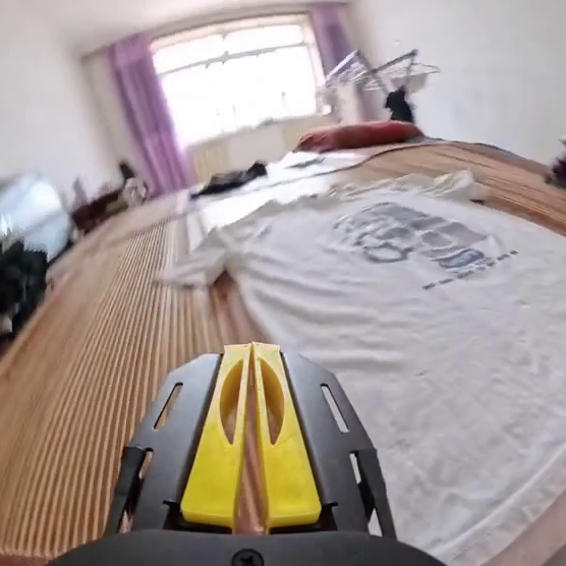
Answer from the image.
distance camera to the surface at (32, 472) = 7.9 in.
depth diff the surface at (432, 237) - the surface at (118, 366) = 6.3 in.
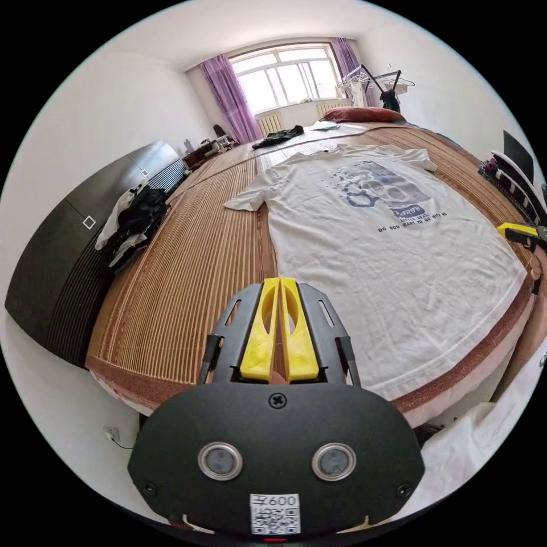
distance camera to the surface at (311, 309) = 3.7 in.
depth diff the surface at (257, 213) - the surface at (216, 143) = -45.6 in.
